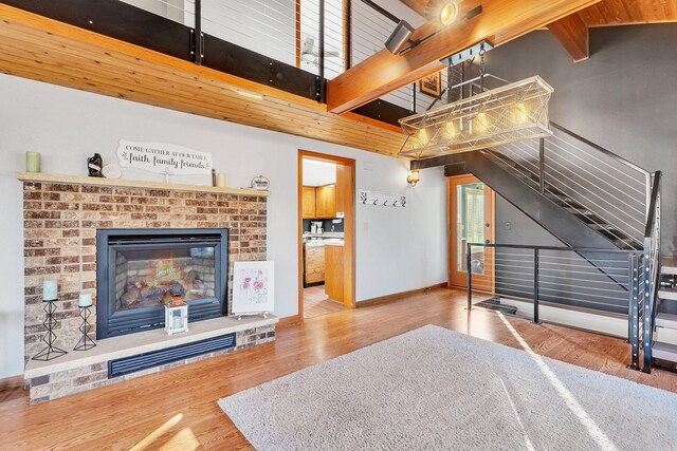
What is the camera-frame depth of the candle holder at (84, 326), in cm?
267.2
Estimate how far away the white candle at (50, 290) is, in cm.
242.0
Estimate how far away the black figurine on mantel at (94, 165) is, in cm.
275.0
